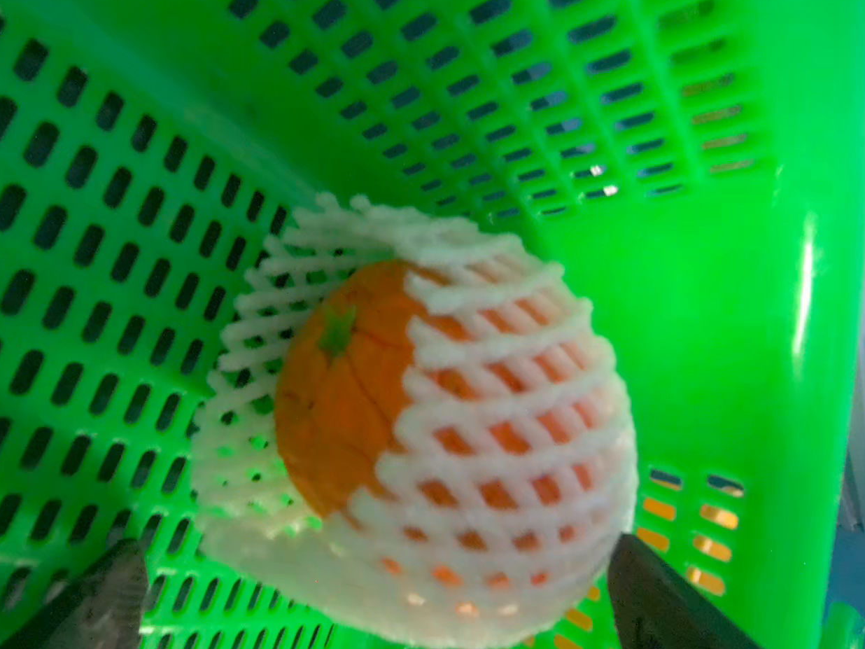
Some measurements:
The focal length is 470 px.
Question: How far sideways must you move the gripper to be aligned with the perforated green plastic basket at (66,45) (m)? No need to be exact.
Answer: left 0.06 m

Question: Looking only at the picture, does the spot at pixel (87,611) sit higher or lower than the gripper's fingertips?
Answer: lower

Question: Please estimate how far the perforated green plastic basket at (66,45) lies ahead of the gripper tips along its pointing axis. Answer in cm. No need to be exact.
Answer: approx. 3 cm

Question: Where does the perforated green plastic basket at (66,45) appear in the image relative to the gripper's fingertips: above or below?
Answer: above

